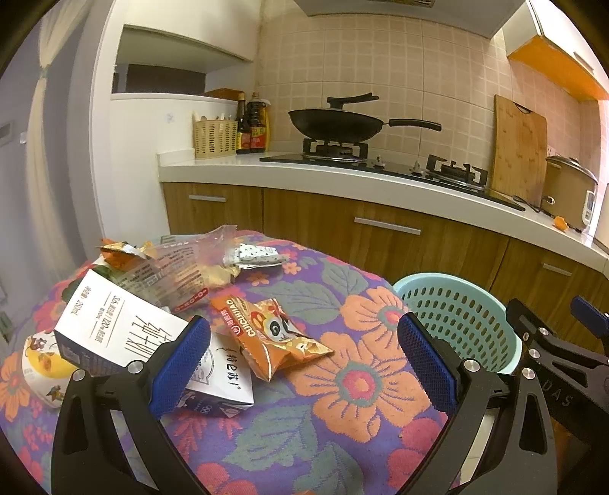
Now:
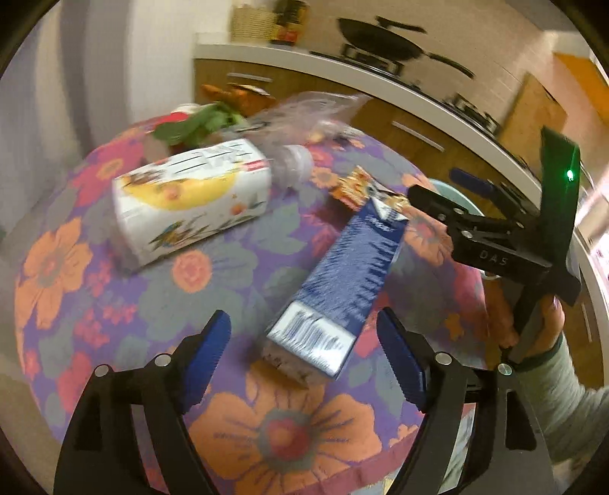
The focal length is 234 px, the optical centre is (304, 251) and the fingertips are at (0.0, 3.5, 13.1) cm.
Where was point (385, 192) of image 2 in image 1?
[293, 333]
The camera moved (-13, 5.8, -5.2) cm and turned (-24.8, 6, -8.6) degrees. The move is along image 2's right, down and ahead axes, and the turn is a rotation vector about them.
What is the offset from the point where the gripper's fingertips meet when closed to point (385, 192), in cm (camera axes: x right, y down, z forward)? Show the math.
In image 1: (293, 333)
Lens distortion: small
Corrected for the turn = (293, 333) rotated by (24.8, -6, 8.6) degrees = (265, 225)
Disparity in x = 265 − 385 = -120 px
Pixels from centre = 265 − 304 = -39 px
Depth = (focal length × move right − pixels from centre × move ahead) ÷ disparity = (234 × (-13) − (-39) × (-5.2)) ÷ (-120) = (-3042 − 202.8) ÷ (-120) = -3244.8 ÷ (-120) = 27.0 cm
Right of the camera ≈ 9.9 cm
Down from the camera ≈ -7.3 cm
Offset = (right, down, depth) − fingertips = (9.9, -7.3, 27.0) − (0.0, 3.5, 13.1) = (9.9, -10.8, 13.9) cm
If I closed now, would that point be between the fingertips? no
